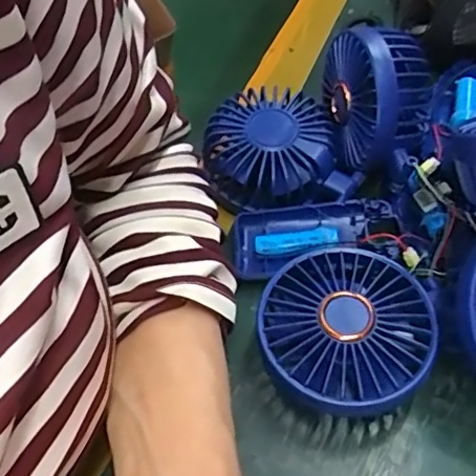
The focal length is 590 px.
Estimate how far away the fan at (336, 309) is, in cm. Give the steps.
Edge pixels: (340, 201), (340, 416)
Actual size ≈ 11.5 cm
Size in pixels = 416 − 201 = 215 px
Distance = focal length × actual size / size in pixels = 590 × 11.5 / 215 = 31.6 cm
